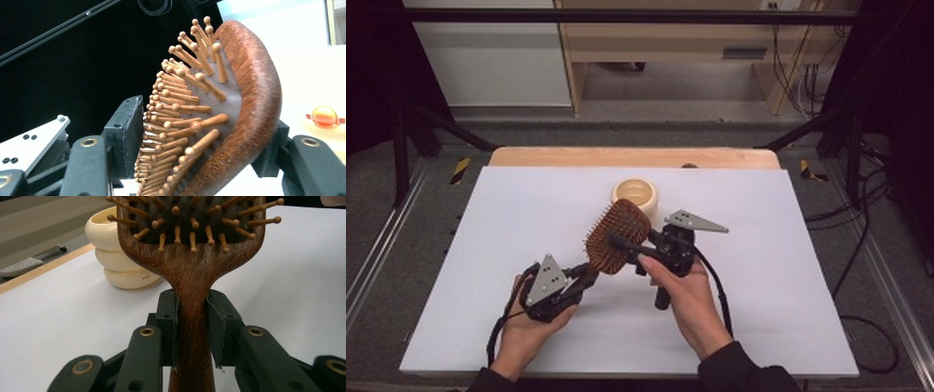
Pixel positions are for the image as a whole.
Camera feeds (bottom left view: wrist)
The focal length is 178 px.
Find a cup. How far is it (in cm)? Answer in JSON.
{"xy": [116, 257], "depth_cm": 23.0}
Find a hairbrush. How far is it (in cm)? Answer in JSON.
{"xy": [192, 269], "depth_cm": 8.9}
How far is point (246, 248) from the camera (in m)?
0.088
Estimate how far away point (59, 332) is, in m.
0.226
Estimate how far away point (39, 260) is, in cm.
160.2
